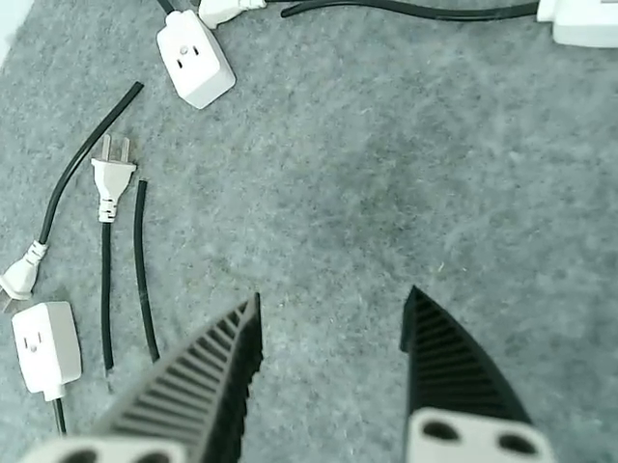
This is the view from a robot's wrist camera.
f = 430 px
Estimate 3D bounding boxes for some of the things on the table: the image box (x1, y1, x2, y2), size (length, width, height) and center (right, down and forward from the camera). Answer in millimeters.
1. white electrical plug: [156, 11, 236, 109]; [55, 32, 20]; [-65, -101, 256] mm
2. white electrical plug: [91, 134, 137, 223]; [51, 13, 22]; [-119, -31, 266] mm

